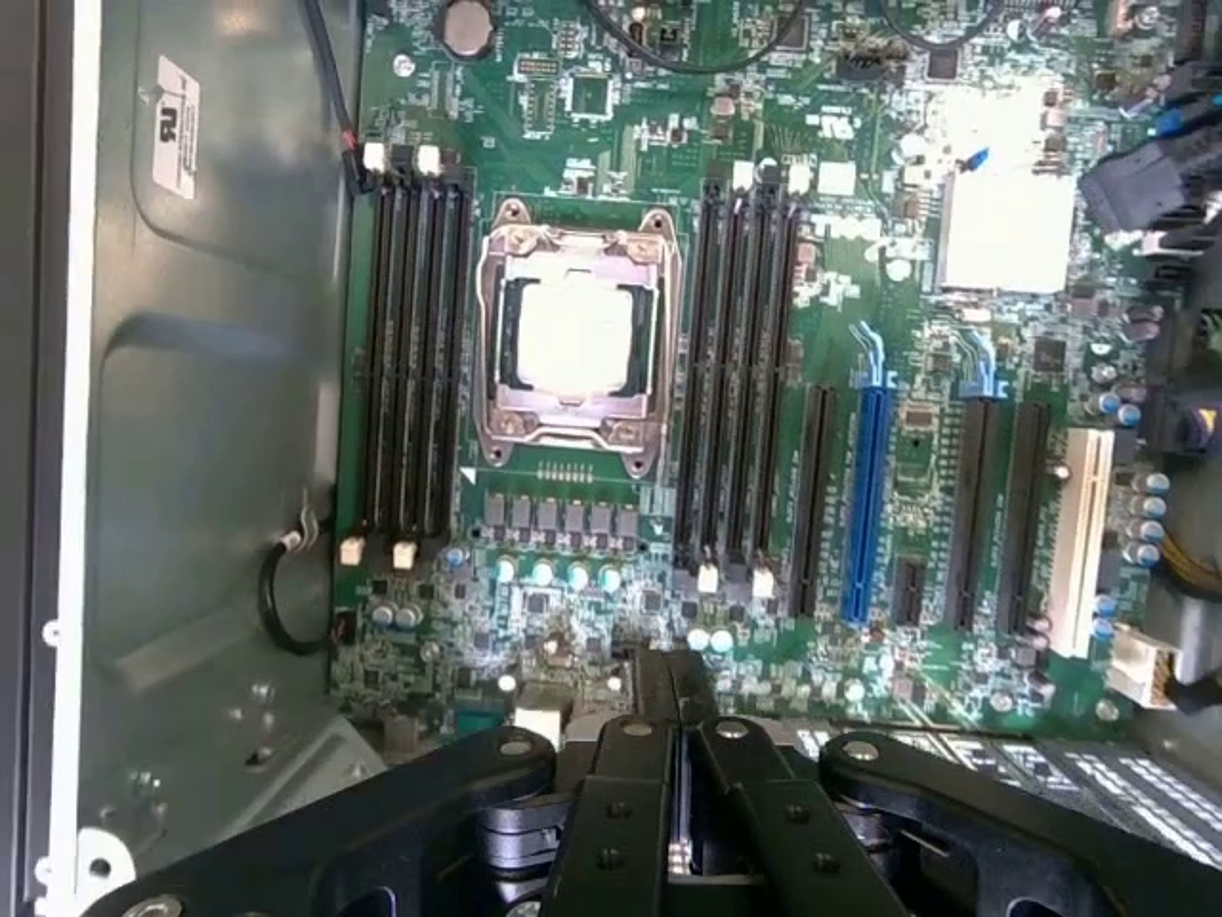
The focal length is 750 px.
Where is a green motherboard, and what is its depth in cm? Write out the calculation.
Position in the image: (745, 367)
Edge pixels: (346, 369), (1142, 369)
Span in the image = 1142 - 346 = 796 px
Physical span ≈ 30.9 cm
Distance from the camera = focal length * physical span / span in the image = 750 * 30.9 / 796 = 29.1 cm
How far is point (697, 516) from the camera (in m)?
0.29
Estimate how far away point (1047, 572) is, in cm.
29.1
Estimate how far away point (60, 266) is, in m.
0.14
